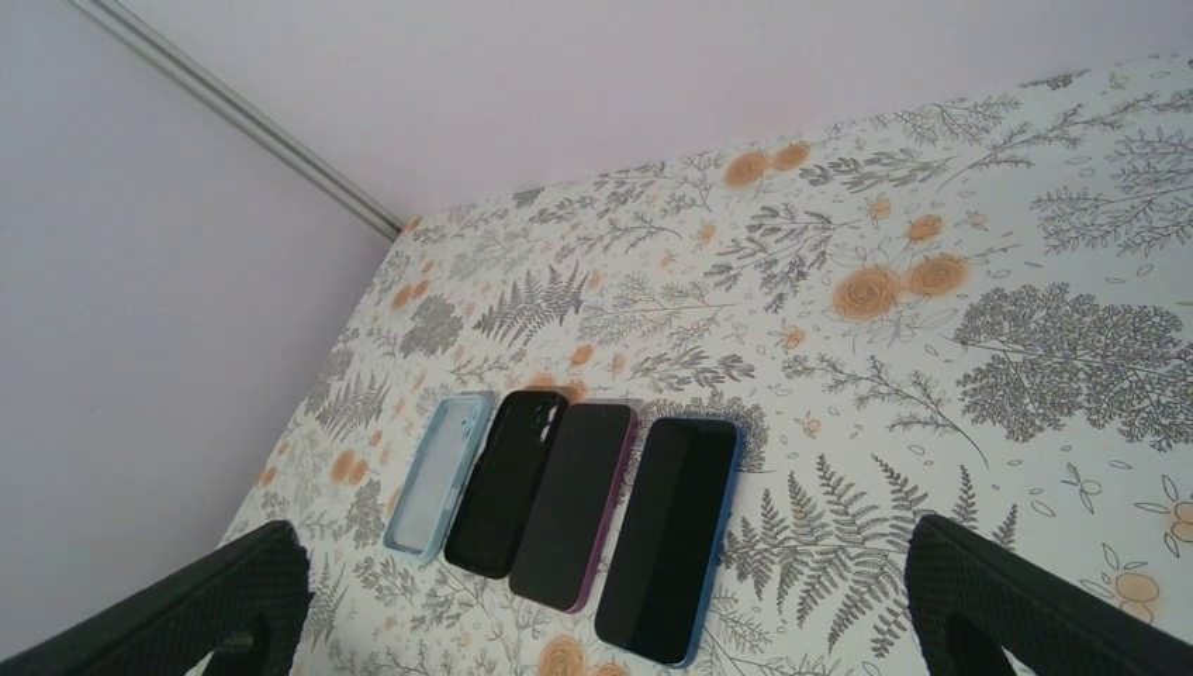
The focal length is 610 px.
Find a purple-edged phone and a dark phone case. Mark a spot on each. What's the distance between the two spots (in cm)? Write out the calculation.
Purple-edged phone: pixel (557, 556), depth ~ 41.5 cm
Dark phone case: pixel (498, 493), depth ~ 48.8 cm
Difference in the image plane ~ 5.9 cm
Depth difference = 48.8 - 41.5 = 7.3 cm
Distance = sqrt(difference in the image plane**2 + depth difference**2) = sqrt(5.9**2 + 7.3**2) = 9.4 cm
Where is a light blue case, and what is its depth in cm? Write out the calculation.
Location: (445, 454)
Opposite edges: (406, 557), (469, 394)
Apparent size = sqrt((469 - 406)**2 + (557 - 394)**2) = 175 px
Real size ~ 15.5 cm
Distance = focal length * real size / apparent size = 610 * 15.5 / 175 = 54.0 cm
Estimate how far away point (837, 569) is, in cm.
30.9
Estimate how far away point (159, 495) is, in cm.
76.9
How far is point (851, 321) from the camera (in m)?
0.377
